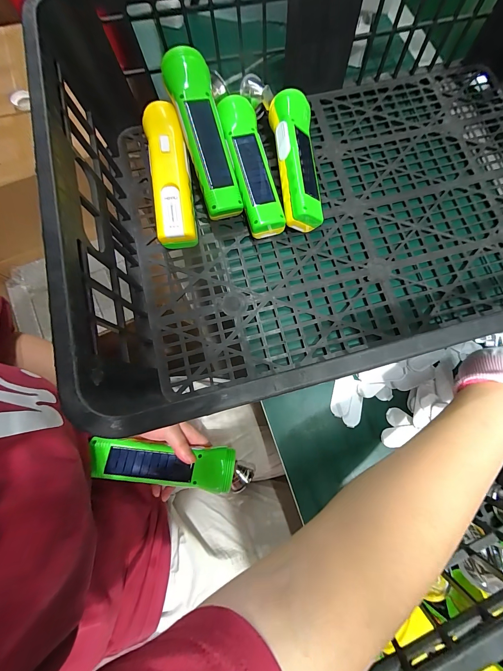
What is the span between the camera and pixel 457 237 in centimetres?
32.5

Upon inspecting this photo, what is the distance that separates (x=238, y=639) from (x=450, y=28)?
2.149 feet

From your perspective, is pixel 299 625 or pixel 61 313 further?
pixel 61 313

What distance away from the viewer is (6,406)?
22.9 cm

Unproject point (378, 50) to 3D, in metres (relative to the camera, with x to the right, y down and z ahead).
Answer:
(0.197, -0.436, 0.391)

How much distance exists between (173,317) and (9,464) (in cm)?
17.6

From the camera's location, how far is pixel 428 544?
0.492 feet

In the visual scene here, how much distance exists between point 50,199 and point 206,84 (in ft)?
0.722

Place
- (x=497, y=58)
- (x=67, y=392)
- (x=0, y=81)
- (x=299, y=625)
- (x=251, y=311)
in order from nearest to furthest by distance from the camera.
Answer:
(x=299, y=625), (x=67, y=392), (x=251, y=311), (x=497, y=58), (x=0, y=81)

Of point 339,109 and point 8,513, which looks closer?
point 8,513

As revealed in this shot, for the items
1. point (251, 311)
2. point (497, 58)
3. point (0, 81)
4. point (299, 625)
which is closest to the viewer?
point (299, 625)

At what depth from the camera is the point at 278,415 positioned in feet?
0.980

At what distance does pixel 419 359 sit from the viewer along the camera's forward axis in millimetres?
291

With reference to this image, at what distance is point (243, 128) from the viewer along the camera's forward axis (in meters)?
0.324

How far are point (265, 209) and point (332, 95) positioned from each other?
23.6 cm

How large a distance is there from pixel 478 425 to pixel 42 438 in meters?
0.337

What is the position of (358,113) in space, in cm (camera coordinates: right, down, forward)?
(15.8, -32.0, 37.2)

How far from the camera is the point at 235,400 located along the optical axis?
0.170 metres

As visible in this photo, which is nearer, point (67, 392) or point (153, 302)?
point (67, 392)

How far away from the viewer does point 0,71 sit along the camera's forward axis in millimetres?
847

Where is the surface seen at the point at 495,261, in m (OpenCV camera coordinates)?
(0.314, -0.094, 0.316)

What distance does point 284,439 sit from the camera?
29.4 centimetres

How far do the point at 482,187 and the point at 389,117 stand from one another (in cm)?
16.4
